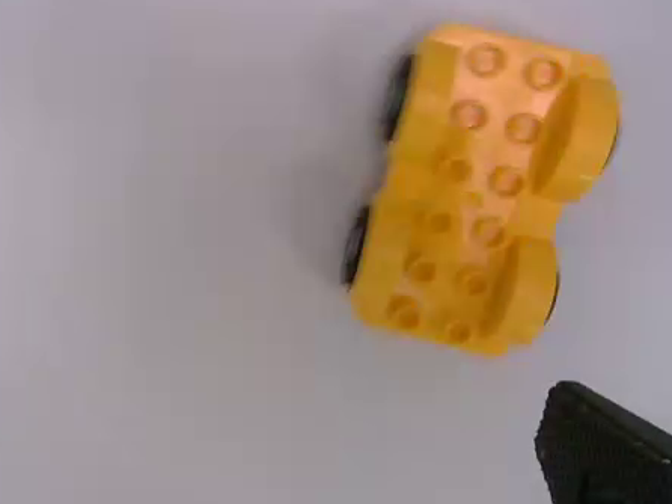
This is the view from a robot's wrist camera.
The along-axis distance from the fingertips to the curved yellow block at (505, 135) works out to 0.08 m.
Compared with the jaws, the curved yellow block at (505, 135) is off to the right.
